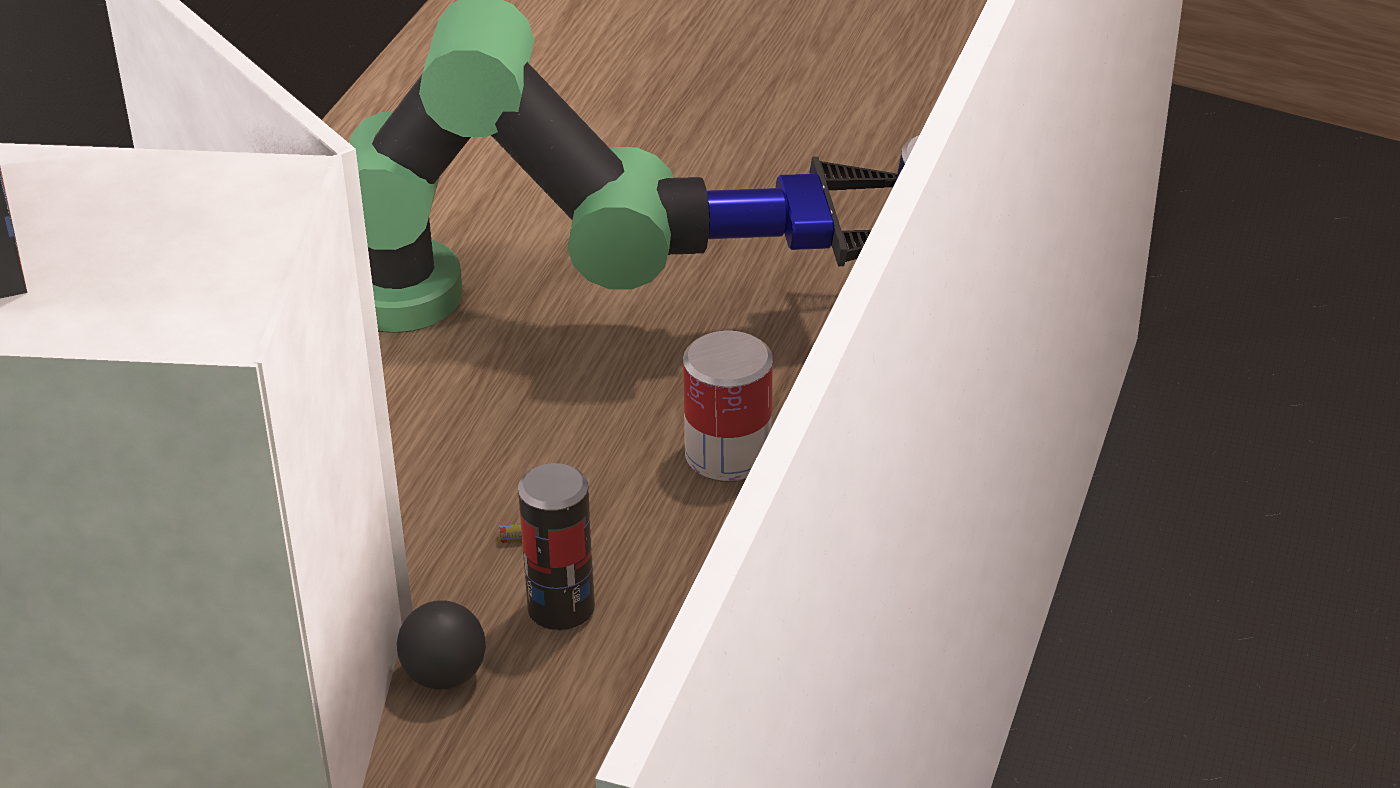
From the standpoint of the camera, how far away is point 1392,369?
10.785 ft

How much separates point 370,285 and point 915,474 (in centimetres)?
44.6

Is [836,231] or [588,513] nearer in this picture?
[588,513]

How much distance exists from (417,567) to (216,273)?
495 mm

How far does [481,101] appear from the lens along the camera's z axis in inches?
77.01

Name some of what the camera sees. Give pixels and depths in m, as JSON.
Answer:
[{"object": "can", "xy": [557, 546], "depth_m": 1.743}]

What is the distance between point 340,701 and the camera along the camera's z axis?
1596mm

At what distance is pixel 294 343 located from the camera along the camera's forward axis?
4.675 ft

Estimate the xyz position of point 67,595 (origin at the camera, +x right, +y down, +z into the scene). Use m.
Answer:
(-0.407, 0.130, 1.482)

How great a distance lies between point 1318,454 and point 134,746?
200.4 cm

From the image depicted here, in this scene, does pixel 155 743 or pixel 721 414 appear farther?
pixel 721 414

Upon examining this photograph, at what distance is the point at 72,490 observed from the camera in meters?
1.42

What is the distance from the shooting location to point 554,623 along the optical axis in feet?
5.89

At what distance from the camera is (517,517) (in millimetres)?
1909

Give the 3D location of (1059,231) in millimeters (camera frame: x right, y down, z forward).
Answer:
(356, -161, 2283)

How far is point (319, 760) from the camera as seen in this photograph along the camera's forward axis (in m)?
1.56

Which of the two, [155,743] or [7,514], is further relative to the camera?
[155,743]

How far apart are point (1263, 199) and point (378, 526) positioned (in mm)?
2274
